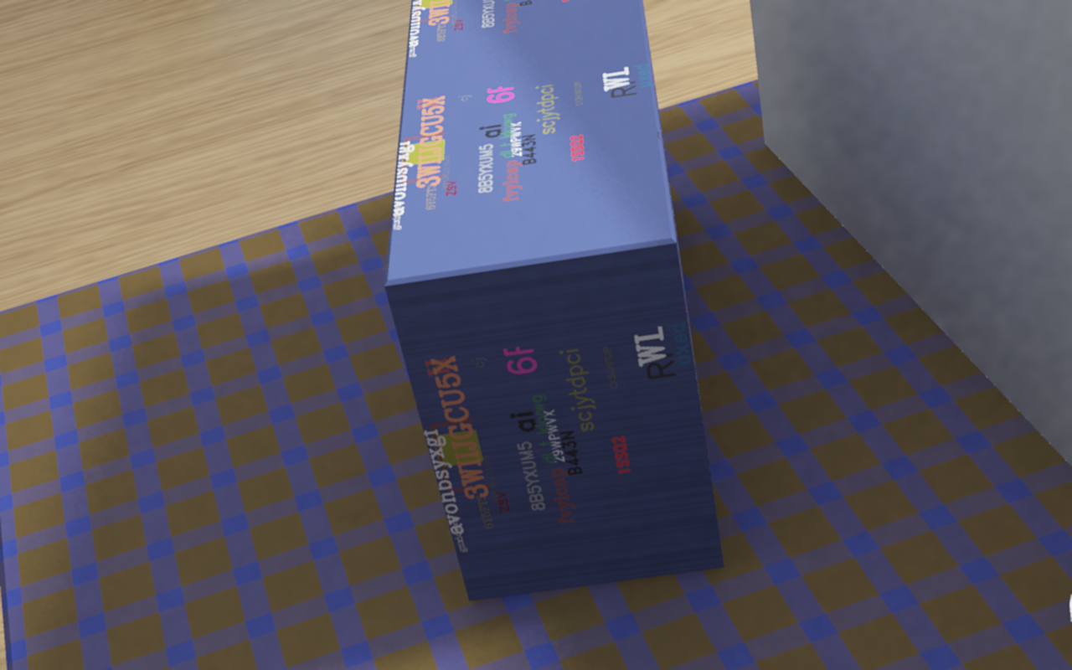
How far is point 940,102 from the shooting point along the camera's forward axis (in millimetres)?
412

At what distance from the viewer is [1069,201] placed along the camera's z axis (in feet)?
1.21

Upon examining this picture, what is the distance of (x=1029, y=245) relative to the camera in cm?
39.2

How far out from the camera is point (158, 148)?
1944 mm

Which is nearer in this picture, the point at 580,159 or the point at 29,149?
the point at 580,159

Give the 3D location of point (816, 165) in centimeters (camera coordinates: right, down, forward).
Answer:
(7.9, -4.8, 50.5)

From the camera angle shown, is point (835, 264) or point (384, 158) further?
point (384, 158)

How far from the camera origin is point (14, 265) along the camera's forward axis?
1797mm

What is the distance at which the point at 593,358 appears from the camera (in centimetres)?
36.4

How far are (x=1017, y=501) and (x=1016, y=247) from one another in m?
0.06

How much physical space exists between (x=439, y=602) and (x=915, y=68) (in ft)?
0.55

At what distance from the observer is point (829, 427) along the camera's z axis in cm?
43.3

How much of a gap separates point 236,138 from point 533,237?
1.62m

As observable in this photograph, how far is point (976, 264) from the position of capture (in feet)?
1.39

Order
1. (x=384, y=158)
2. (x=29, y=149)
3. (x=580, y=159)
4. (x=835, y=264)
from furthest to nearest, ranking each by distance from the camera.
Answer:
1. (x=29, y=149)
2. (x=384, y=158)
3. (x=835, y=264)
4. (x=580, y=159)

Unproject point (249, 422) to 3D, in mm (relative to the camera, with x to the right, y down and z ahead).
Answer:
(-76, 23, 474)

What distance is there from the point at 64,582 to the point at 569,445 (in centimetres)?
13.9

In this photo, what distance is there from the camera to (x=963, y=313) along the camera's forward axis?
1.440 ft

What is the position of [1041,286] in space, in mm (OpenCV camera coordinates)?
(111, -11, 393)

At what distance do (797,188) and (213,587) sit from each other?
0.679ft

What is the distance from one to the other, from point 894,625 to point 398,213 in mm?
137

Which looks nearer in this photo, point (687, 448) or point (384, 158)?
point (687, 448)

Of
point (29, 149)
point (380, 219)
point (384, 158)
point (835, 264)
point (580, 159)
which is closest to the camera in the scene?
point (580, 159)
